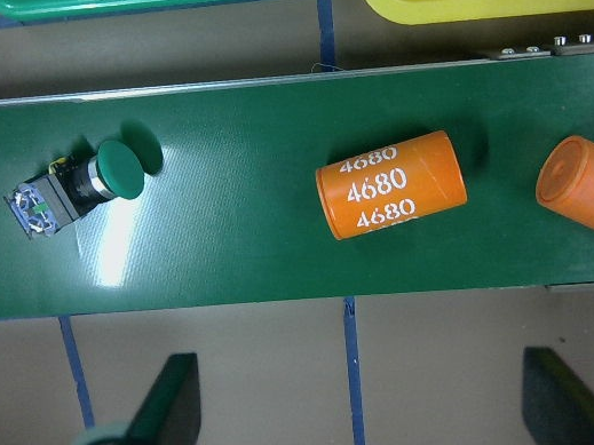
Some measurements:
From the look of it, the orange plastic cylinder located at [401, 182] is 30.1 centimeters from the camera.
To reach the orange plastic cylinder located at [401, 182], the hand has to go right.
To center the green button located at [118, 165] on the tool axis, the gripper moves 13.4 centimeters left and 4.2 centimeters up.
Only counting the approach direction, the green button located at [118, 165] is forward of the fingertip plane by 17.0 centimeters.
